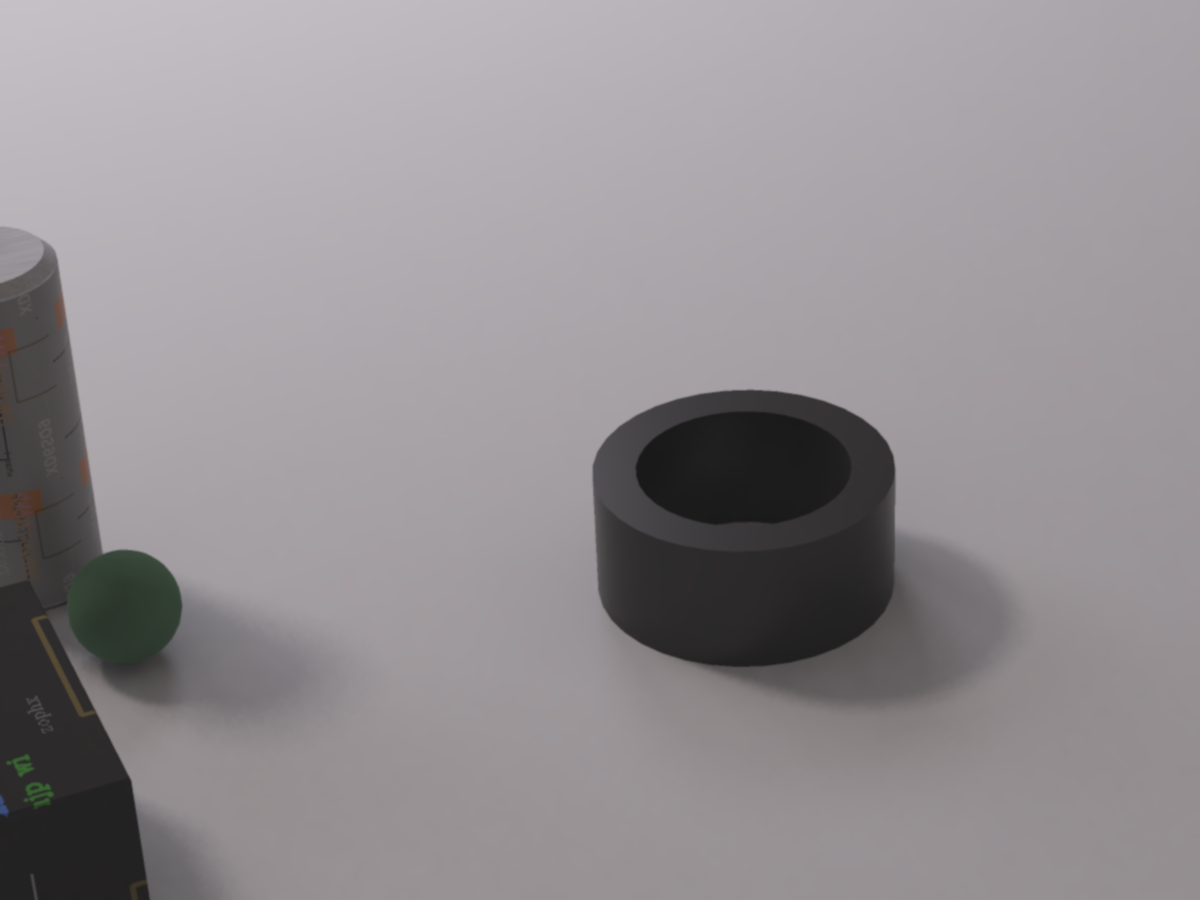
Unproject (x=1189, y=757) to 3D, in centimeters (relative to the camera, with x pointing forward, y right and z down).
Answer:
(101.2, 19.3, 10.1)

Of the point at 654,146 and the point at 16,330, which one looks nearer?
the point at 16,330

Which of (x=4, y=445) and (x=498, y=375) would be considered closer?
(x=4, y=445)

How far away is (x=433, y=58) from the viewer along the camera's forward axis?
59.21 inches

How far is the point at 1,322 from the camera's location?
1.05 metres

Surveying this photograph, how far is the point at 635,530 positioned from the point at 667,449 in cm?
6.6

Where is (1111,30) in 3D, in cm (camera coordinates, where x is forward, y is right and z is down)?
(149.7, 24.8, -20.4)

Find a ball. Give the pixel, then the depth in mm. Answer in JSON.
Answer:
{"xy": [124, 606], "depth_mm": 1058}

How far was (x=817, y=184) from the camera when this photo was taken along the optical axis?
1372 mm

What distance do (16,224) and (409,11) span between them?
0.27 metres

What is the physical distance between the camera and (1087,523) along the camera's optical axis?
44.56 inches

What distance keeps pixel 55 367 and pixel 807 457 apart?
10.63 inches

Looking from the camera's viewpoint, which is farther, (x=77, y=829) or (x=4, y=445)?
(x=4, y=445)

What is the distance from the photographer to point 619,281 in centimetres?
130.4

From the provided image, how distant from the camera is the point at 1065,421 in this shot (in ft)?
3.91

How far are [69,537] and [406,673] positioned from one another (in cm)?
13.4

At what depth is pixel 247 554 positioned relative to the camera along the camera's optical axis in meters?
1.14

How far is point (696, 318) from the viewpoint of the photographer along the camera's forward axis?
1.27 meters
